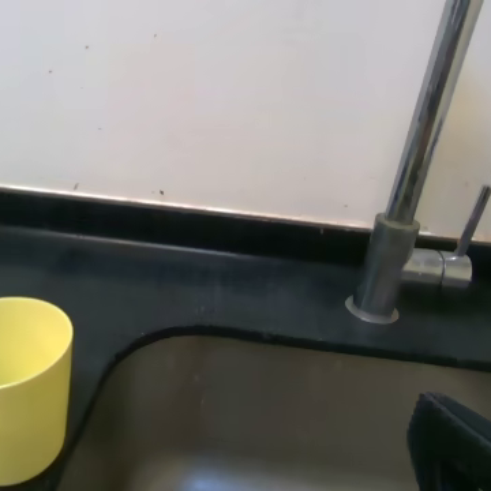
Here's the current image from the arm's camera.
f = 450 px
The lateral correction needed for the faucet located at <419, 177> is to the right.
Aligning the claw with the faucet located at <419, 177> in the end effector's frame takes 176 mm to the right and 42 mm down.
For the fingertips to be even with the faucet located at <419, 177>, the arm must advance 275 mm.
